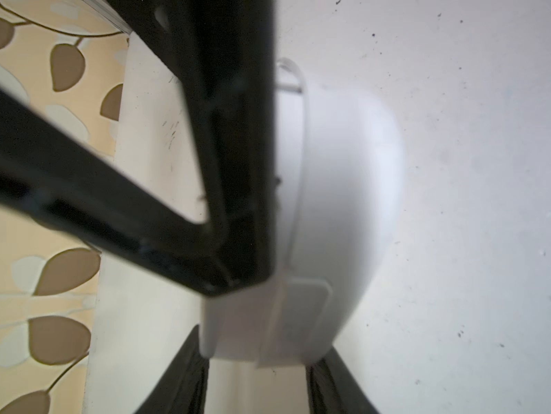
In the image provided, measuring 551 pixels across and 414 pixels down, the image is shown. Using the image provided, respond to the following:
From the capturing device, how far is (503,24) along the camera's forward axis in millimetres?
142

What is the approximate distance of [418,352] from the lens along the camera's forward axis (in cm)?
13.7

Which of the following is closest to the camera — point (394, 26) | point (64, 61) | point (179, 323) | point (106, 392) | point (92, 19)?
point (394, 26)

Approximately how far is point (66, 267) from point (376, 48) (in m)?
0.529

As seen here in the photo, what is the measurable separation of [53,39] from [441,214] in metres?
0.663

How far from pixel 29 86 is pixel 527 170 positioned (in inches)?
25.18

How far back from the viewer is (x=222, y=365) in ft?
0.680

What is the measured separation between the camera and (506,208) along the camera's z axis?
0.128m

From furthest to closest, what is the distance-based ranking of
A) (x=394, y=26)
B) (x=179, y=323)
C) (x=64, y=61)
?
(x=64, y=61) > (x=179, y=323) > (x=394, y=26)

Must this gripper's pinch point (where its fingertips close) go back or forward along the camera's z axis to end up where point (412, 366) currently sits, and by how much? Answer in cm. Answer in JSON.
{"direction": "forward", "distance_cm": 4.3}

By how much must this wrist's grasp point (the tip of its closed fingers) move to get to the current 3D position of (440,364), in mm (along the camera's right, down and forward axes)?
(95, 29, 36)

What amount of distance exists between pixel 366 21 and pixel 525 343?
0.214 m

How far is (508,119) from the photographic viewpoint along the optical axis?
0.133m

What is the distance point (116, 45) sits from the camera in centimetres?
50.3

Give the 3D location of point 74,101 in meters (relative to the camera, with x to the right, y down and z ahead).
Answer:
(-0.399, -0.195, 0.428)

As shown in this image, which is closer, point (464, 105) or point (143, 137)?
point (464, 105)

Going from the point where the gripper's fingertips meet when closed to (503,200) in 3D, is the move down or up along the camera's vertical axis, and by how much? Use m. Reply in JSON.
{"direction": "up", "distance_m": 0.053}

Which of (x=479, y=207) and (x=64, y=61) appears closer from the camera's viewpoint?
(x=479, y=207)

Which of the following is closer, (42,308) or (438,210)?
(438,210)

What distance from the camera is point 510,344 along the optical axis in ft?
0.393

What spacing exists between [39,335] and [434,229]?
1.768 feet

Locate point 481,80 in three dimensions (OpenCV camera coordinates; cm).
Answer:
(11.8, -6.8, 14.2)

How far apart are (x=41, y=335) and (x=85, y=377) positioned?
3.95 inches

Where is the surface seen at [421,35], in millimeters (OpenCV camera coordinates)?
(98, -109, 164)

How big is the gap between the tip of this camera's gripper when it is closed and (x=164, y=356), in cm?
23.0

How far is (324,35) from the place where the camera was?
0.681 ft

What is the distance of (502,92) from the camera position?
0.136 meters
